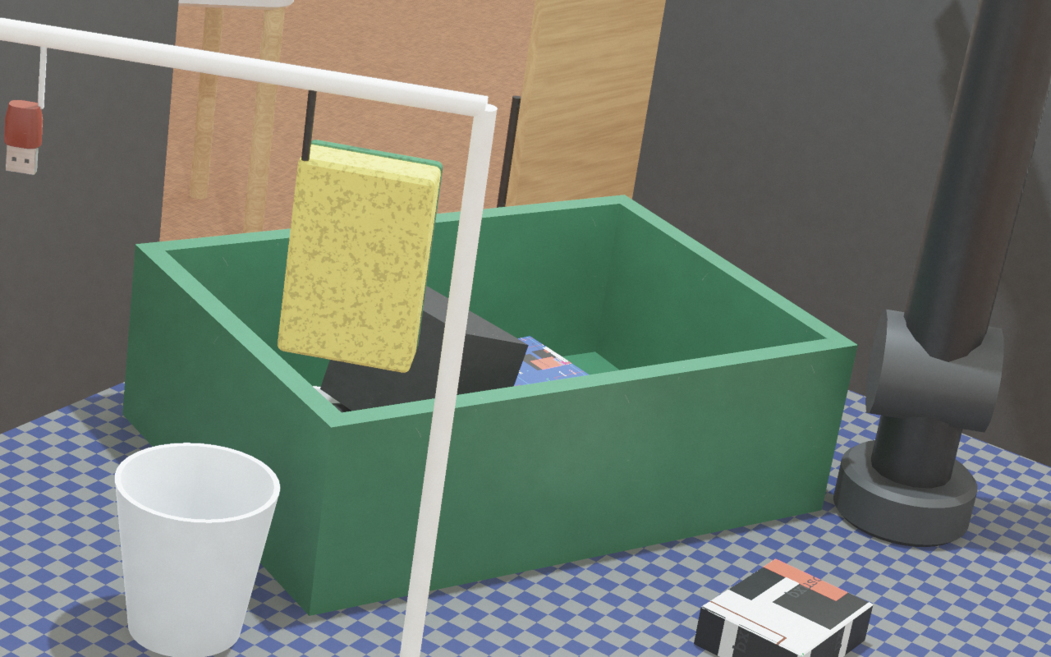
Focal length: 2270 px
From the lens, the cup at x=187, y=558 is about 1.19 metres away.
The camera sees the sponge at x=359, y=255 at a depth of 0.93 metres.
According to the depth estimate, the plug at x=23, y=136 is 0.92 metres from the camera.
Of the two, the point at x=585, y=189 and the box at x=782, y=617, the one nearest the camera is the box at x=782, y=617.
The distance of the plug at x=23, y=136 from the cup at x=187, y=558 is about 0.33 metres.
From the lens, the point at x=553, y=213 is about 1.58 metres away.
